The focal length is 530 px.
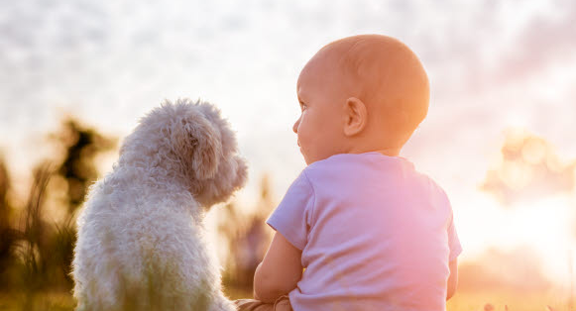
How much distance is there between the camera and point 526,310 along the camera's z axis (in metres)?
6.17

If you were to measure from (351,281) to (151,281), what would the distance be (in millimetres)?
1134

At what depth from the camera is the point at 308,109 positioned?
3379mm

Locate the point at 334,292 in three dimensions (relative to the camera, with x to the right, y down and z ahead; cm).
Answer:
(26, 76, 290)

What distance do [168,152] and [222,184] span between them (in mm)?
467

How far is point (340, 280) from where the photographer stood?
2923mm

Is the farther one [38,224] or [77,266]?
[77,266]

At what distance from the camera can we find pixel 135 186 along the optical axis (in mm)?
3321

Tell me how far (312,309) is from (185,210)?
1052mm

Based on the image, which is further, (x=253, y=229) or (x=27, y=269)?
(x=253, y=229)

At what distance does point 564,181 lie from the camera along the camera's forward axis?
66.9ft

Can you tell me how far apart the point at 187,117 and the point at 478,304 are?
5256 mm

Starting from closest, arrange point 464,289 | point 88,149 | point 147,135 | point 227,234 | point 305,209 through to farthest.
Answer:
point 305,209 < point 147,135 < point 227,234 < point 464,289 < point 88,149

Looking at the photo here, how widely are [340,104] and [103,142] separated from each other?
693 inches

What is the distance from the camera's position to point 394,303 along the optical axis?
9.47 feet

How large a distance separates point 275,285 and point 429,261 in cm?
92

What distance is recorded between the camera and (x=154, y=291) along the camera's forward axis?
2.35 m

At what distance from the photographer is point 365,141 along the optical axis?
10.8 ft

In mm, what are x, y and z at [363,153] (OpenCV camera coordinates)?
(470, -16, 3278)

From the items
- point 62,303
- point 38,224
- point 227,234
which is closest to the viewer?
point 38,224

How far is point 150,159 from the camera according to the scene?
3.57 m

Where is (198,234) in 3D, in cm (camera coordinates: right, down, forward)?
(-56, 49, 331)

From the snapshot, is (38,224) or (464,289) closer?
(38,224)
